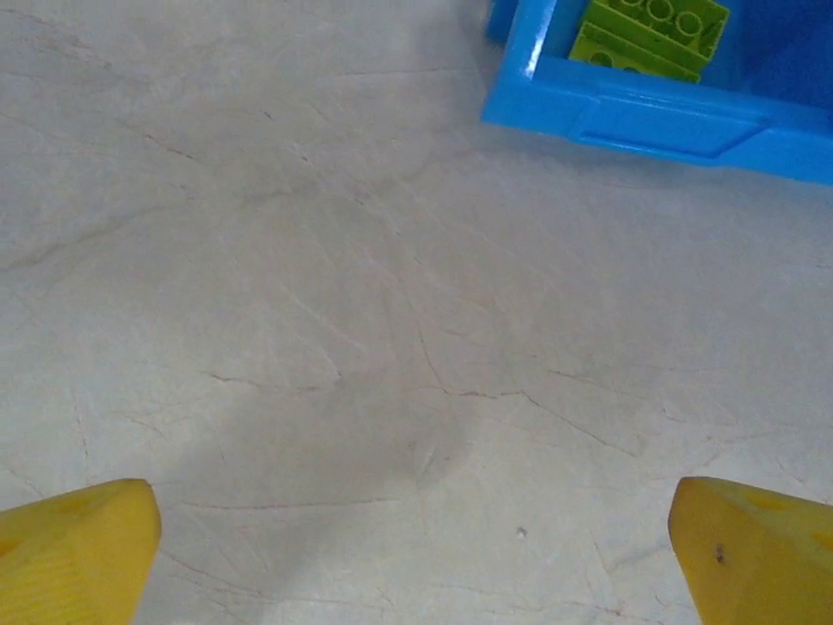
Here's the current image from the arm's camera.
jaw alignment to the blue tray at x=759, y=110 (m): 0.141 to the right; 0.057 up
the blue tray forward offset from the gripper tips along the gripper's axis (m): 0.151
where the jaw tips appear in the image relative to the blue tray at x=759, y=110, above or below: below
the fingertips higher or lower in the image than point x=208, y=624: higher
